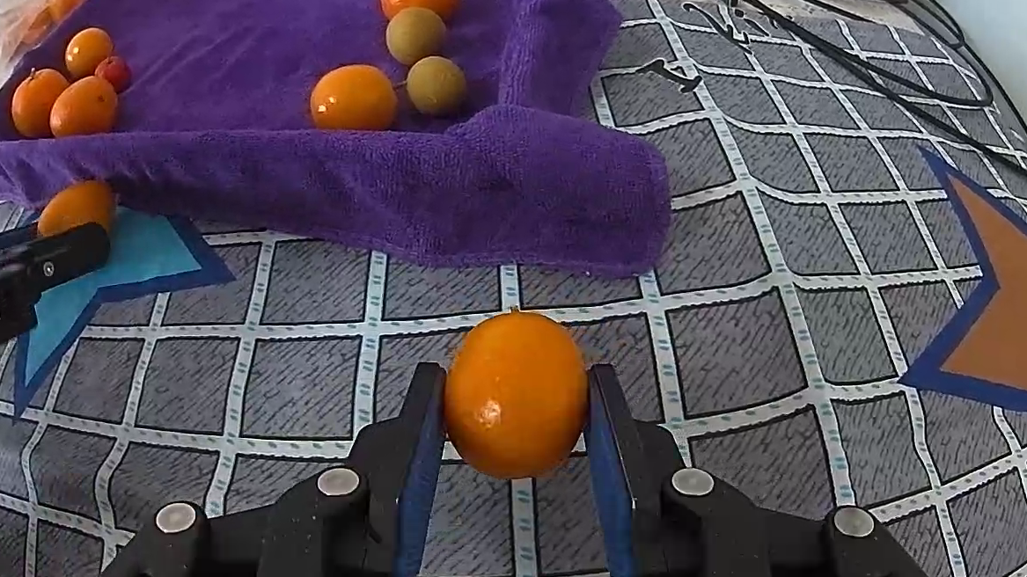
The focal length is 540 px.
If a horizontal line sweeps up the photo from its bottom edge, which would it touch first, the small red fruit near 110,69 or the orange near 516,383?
the orange
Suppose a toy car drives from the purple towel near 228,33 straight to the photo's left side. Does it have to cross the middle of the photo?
no
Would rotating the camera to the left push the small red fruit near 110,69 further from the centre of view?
no
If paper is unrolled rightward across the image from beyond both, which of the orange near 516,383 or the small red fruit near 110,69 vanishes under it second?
the orange
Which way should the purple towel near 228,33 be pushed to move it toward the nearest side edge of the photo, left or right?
left
